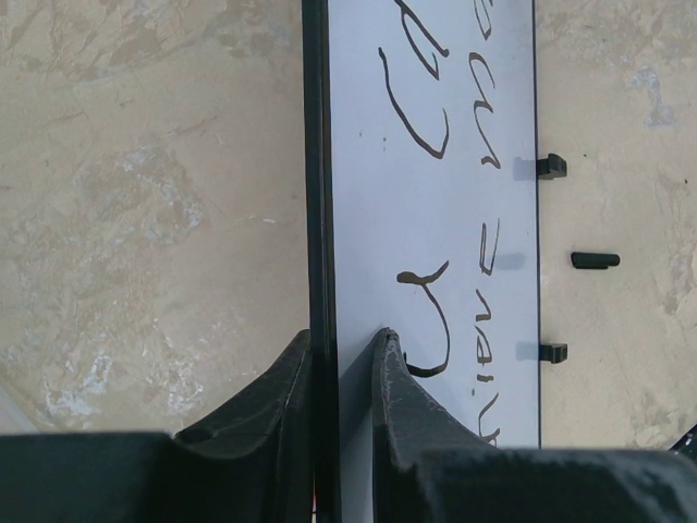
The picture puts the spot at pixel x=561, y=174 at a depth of 38.0 cm.
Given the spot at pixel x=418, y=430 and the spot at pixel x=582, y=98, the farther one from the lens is the spot at pixel x=582, y=98.
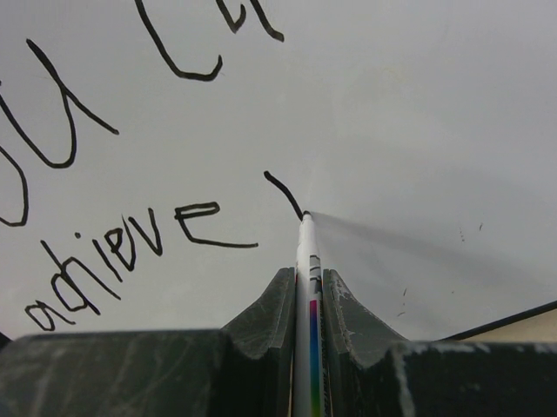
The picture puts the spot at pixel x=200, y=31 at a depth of 15.9 cm.
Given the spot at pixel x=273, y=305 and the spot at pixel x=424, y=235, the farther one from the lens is the spot at pixel x=424, y=235.
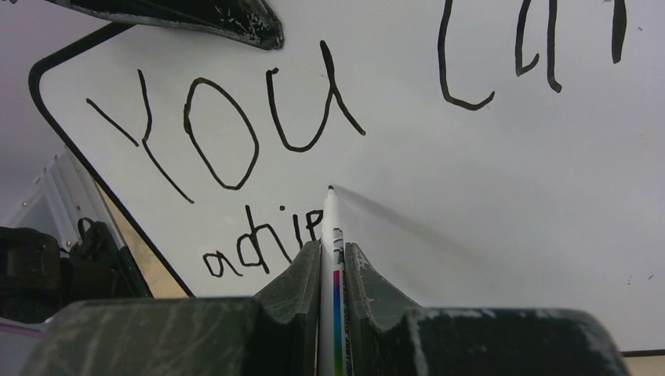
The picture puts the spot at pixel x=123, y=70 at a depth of 17.8 cm.
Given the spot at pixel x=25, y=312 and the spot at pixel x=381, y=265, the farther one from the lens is the spot at pixel x=25, y=312.
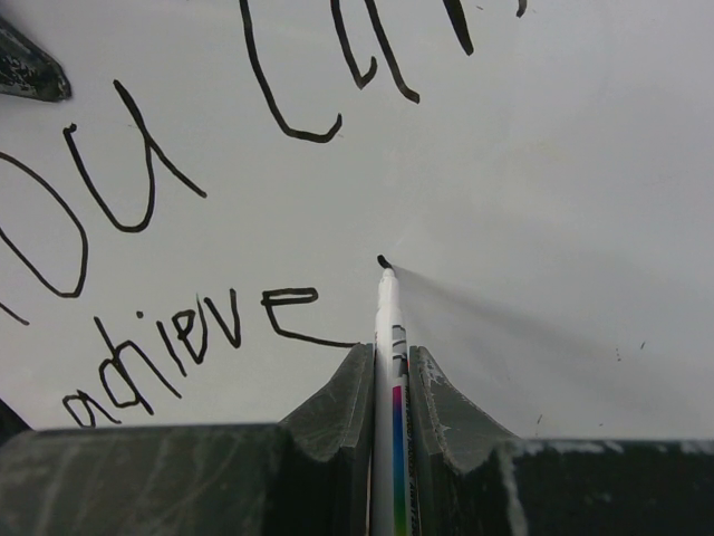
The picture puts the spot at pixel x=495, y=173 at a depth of 16.9 cm.
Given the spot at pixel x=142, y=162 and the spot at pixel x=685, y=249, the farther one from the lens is the spot at pixel x=142, y=162.
